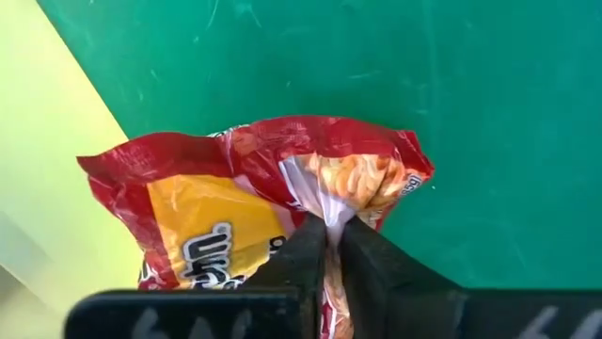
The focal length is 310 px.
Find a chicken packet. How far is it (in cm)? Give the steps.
Position in the image: (212, 196)
Opposite edges: (121, 219), (423, 182)
Size in the image = √((423 − 121)² + (219 − 182)²) = 304 px
Actual size ≈ 9.3 cm
Depth = focal length × actual size / size in the image = 310 × 9.3 / 304 = 9.5 cm
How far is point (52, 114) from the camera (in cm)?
13.5
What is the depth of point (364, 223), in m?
0.095
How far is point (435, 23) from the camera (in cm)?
9.0
